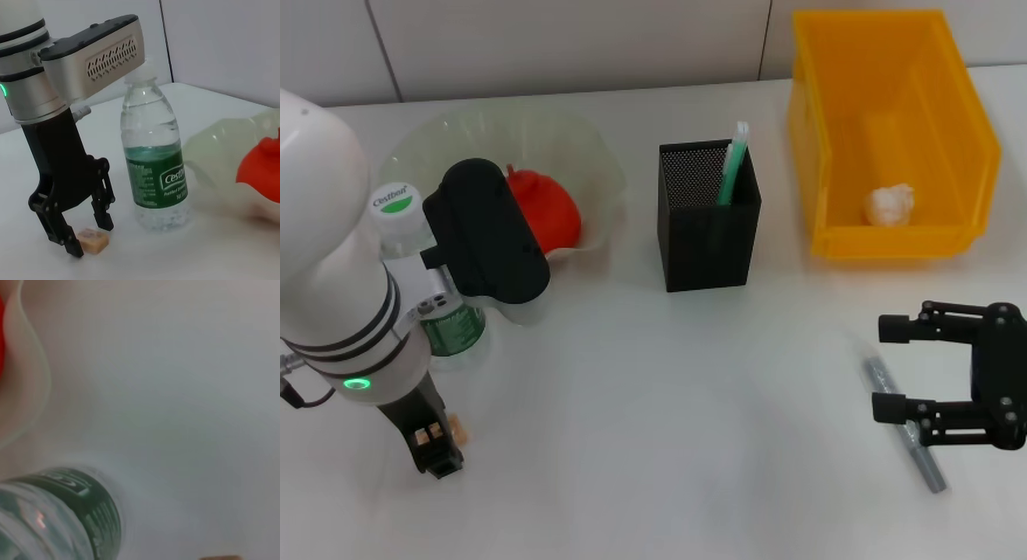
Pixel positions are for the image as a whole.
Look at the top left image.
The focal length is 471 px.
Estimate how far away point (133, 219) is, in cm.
53.1
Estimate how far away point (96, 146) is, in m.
0.768
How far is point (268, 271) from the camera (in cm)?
40.9
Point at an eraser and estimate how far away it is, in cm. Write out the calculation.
Location: (94, 242)
Edges: (91, 253), (94, 229)
Apparent size = sqrt((94 - 91)^2 + (253 - 229)^2) = 24 px
Physical size: about 2.6 cm
Depth = focal length * physical size / apparent size = 471 * 2.6 / 24 = 51.0 cm
